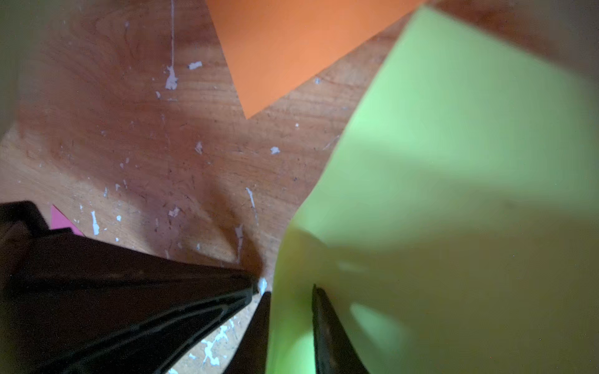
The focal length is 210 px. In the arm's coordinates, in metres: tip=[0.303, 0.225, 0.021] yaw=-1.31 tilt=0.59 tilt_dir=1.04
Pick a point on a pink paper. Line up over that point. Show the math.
Pink paper: pixel (61, 220)
Where the gripper would land: (298, 297)
Offset right in the picture ≈ -0.258 m
Offset up in the picture ≈ 0.009 m
Picture right, in the arm's axes = (cos(yaw), sin(yaw)) = (cos(-1.31), sin(-1.31)) = (0.258, -0.966)
Picture up, in the arm's axes = (-sin(yaw), cos(yaw)) = (0.966, 0.258)
Move = offset right × picture right + offset up × picture up = -0.258 × (0.258, -0.966) + 0.009 × (0.966, 0.258) = (-0.058, 0.252) m
Target = tip + move = (0.303, 0.225) + (-0.058, 0.252) = (0.245, 0.477) m
Distance to move = √((-0.058)² + 0.252²) = 0.259 m
Lined up already (within 0.02 m)? 0.259 ≥ 0.02, so no
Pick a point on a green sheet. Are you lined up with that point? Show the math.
Green sheet: pixel (441, 232)
Where the gripper would land: (298, 297)
Offset right in the picture ≈ 0.055 m
Offset up in the picture ≈ 0.035 m
Picture right, in the arm's axes = (cos(yaw), sin(yaw)) = (cos(-1.31), sin(-1.31)) = (0.258, -0.966)
Picture up, in the arm's axes = (-sin(yaw), cos(yaw)) = (0.966, 0.258)
Move = offset right × picture right + offset up × picture up = 0.055 × (0.258, -0.966) + 0.035 × (0.966, 0.258) = (0.048, -0.044) m
Target = tip + move = (0.303, 0.225) + (0.048, -0.044) = (0.351, 0.181) m
Distance to move = √(0.048² + (-0.044)²) = 0.065 m
Lined up (within 0.02 m)? 0.065 ≥ 0.02, so no
